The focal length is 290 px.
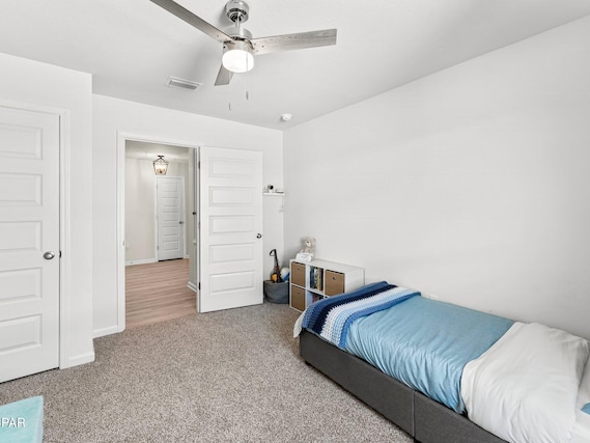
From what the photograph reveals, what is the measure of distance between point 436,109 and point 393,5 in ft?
3.89

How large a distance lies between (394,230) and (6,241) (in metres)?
3.47

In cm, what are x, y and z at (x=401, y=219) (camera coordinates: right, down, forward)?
(109, -2, 301)

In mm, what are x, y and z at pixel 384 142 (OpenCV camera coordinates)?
(960, -855, 3162)

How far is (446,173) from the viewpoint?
8.70 feet

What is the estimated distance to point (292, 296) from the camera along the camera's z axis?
397 centimetres

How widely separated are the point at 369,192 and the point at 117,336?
3.21 meters

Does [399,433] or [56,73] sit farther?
[56,73]

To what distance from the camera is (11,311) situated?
2212mm

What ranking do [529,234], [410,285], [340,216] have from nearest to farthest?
[529,234] < [410,285] < [340,216]

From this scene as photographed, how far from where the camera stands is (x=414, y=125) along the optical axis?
9.45ft

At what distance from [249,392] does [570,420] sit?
5.88 ft

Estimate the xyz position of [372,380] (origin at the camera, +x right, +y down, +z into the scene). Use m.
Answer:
(0.51, 1.06, 1.94)

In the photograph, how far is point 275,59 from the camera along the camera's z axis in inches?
93.2

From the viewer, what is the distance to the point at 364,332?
205 cm

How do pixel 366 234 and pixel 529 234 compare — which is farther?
pixel 366 234

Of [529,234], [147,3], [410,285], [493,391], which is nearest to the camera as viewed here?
[493,391]

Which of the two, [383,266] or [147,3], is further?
[383,266]

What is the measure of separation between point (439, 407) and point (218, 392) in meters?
1.49

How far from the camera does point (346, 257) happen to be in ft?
11.9

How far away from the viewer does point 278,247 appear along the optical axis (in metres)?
4.63

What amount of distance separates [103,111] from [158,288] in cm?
298

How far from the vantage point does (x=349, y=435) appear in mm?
1759
